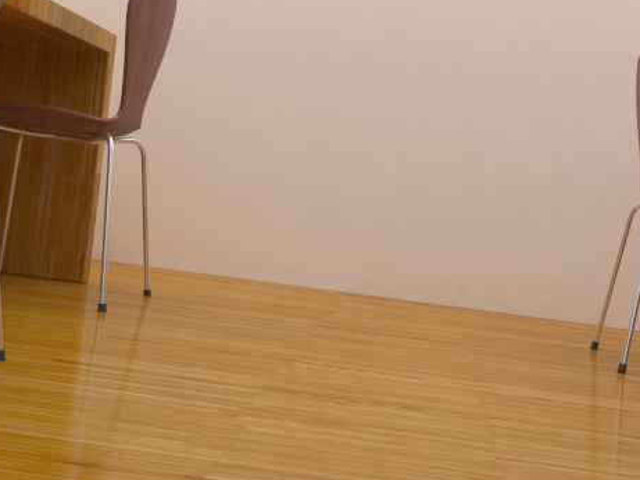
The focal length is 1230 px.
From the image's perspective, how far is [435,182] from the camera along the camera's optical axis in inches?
144

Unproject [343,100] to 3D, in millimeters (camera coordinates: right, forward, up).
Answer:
(71, 3677, 416)

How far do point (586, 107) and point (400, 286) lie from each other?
76cm

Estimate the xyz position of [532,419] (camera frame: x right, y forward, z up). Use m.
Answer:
(0.32, 1.82, -0.27)

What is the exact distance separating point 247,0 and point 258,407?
2.25 m

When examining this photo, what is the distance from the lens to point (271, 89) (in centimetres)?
369

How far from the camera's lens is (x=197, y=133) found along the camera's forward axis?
12.2 feet

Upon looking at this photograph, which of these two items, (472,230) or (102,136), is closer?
(102,136)

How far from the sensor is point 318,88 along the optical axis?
12.1 ft

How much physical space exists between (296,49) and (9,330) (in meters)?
1.83

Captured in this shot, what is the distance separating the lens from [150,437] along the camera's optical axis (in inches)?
54.4

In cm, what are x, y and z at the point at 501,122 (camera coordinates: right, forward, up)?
(54, 364, 35)

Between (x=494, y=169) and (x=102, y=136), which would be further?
(x=494, y=169)

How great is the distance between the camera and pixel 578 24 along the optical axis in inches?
142

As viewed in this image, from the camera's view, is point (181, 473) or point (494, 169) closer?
point (181, 473)

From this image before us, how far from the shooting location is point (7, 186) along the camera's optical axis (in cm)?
299

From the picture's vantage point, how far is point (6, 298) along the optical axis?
2490mm

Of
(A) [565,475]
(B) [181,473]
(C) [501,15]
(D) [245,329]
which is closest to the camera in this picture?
(B) [181,473]

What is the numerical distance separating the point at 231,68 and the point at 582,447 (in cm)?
229

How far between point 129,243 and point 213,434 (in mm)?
2360

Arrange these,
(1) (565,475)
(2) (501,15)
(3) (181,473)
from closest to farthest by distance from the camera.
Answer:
(3) (181,473) < (1) (565,475) < (2) (501,15)

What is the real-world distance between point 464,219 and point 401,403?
188 cm

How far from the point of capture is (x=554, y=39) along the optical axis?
11.9 feet
